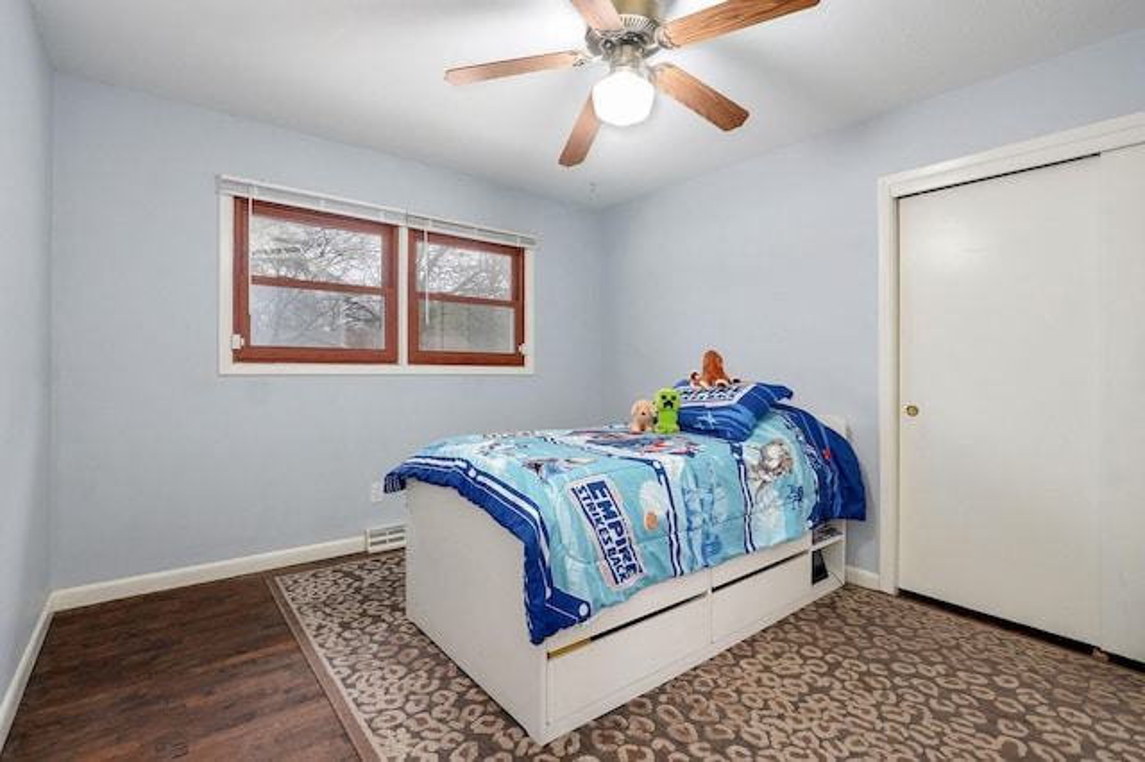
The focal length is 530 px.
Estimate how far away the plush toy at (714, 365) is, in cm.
297.3
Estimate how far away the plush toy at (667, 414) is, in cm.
267.8
